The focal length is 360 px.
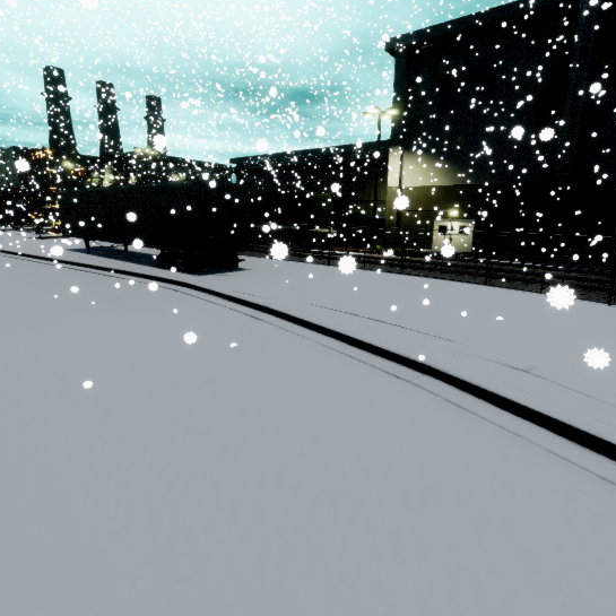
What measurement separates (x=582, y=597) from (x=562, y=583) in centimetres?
13

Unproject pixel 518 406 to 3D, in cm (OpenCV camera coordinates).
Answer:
(286, 133, 489)

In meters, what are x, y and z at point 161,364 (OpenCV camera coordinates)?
(-2.64, 1.01, 6.61)

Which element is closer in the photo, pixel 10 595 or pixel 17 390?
pixel 10 595

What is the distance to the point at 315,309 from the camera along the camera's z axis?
9.41m

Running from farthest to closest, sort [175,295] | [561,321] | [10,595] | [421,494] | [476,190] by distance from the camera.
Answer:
[476,190] → [175,295] → [561,321] → [421,494] → [10,595]

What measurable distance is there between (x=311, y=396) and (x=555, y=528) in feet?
10.4

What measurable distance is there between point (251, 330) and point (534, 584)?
6.78 m

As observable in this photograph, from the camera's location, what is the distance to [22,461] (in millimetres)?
4001

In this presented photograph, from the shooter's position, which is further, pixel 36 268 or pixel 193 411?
pixel 36 268

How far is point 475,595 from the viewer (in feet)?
8.60

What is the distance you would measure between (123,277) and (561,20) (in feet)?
93.1

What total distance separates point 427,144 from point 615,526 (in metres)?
29.0

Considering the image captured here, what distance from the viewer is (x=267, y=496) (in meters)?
3.51

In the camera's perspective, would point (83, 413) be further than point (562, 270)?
No

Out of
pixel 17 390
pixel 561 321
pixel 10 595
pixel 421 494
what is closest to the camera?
pixel 10 595

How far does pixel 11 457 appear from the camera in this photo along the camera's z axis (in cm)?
407

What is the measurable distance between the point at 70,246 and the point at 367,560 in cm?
2942

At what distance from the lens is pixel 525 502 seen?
11.4 feet

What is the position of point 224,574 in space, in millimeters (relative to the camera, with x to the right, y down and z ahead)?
(-625, 2000, 2777)

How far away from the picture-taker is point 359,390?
5.67m

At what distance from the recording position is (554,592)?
2646 millimetres

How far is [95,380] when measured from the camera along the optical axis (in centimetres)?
594
